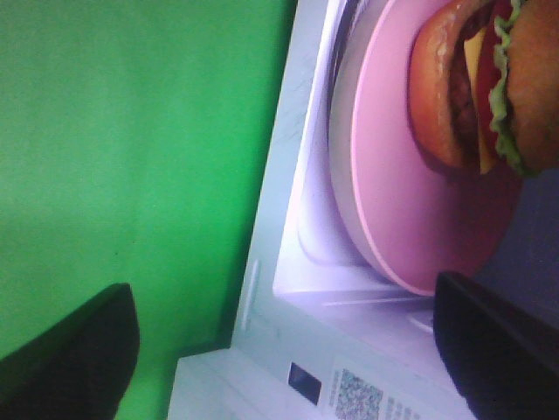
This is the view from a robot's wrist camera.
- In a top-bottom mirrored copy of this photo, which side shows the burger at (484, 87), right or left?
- Right
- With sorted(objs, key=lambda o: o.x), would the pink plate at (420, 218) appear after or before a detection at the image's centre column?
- After
